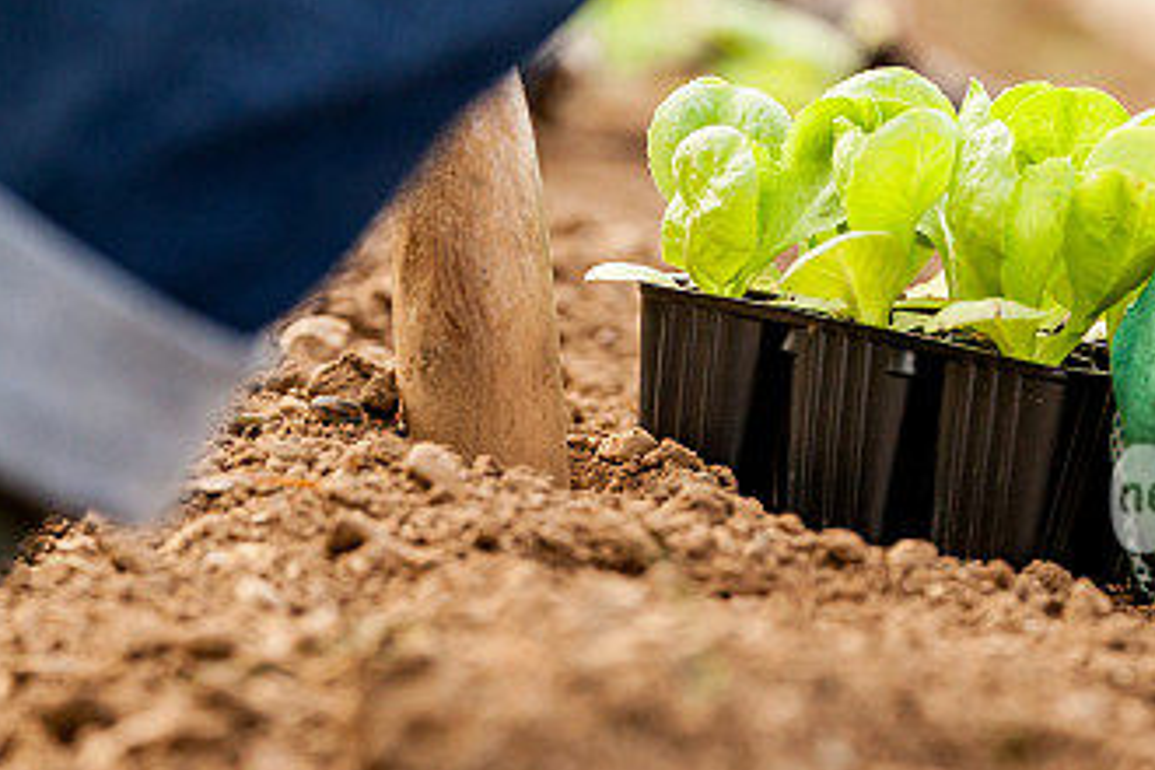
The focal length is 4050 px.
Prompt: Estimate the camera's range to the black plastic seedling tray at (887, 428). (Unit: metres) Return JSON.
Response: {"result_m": 1.43}

